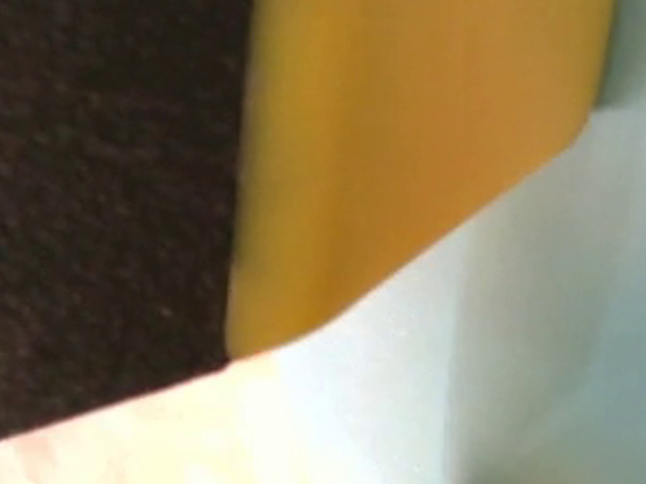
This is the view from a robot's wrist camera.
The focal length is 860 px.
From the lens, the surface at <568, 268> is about 80 mm away.
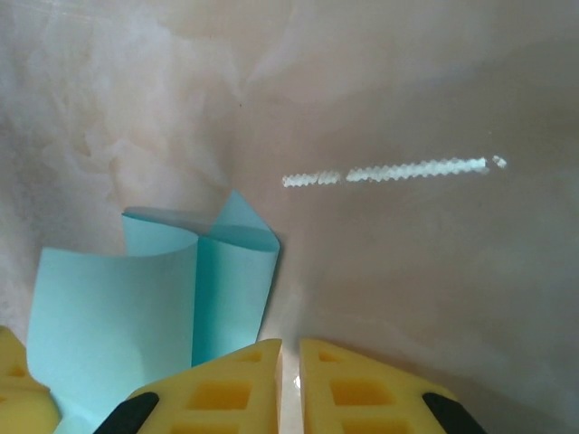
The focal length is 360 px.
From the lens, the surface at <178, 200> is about 113 mm away.
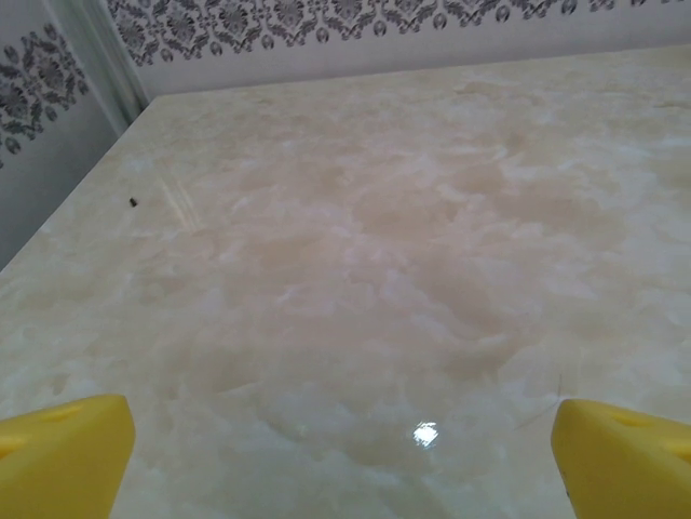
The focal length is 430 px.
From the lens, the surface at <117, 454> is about 89 mm away.
